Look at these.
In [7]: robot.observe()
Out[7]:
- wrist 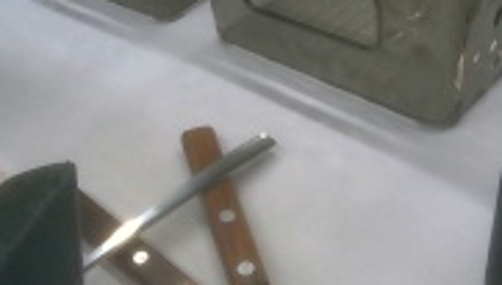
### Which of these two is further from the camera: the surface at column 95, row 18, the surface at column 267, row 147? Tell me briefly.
The surface at column 95, row 18, it's more distant.

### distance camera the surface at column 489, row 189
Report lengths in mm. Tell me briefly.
Roughly 243 millimeters from the viewpoint.

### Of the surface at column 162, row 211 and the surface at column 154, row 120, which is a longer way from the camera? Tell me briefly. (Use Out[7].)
It would be the surface at column 154, row 120.

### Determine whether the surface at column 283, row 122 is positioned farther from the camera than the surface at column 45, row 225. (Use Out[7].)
Yes

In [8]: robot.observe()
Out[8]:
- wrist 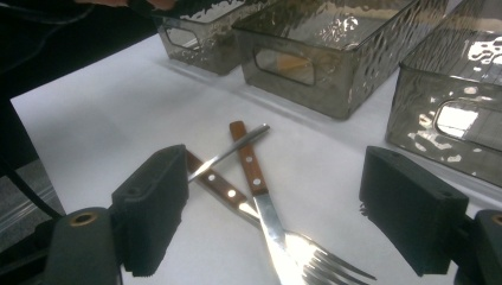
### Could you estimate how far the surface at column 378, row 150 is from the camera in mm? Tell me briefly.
It's 92 millimeters away.

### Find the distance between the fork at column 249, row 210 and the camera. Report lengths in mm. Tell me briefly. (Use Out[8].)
Roughly 202 millimeters.

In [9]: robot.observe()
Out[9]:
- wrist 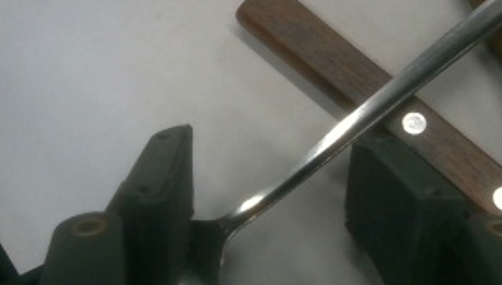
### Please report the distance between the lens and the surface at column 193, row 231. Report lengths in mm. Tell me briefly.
Roughly 87 millimeters.

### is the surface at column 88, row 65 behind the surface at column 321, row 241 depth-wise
Yes

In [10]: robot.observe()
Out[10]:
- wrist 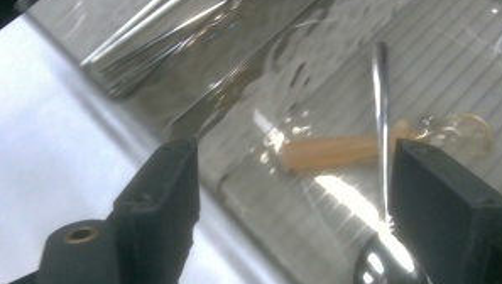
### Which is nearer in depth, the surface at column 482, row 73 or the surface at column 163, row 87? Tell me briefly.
The surface at column 482, row 73 is closest.

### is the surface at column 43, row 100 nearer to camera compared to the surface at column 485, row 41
No

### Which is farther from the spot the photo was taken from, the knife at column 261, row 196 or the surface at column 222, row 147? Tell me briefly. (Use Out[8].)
The surface at column 222, row 147, by depth.

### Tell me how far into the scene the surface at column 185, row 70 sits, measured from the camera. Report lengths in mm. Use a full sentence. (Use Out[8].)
The camera is 405 millimeters from the surface at column 185, row 70.

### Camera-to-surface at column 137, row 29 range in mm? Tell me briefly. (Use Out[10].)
Roughly 343 millimeters.

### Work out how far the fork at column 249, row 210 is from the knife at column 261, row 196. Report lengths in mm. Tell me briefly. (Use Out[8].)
About 15 millimeters, straight-line.

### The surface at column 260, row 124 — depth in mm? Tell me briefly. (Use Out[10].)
Its depth is about 265 millimeters.

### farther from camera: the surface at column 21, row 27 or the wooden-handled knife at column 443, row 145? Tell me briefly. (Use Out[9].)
The surface at column 21, row 27 lies farther out.

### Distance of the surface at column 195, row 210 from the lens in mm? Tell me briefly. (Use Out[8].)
The depth is 217 millimeters.

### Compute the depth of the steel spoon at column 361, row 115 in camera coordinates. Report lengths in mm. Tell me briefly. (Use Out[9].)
Roughly 96 millimeters from the viewpoint.

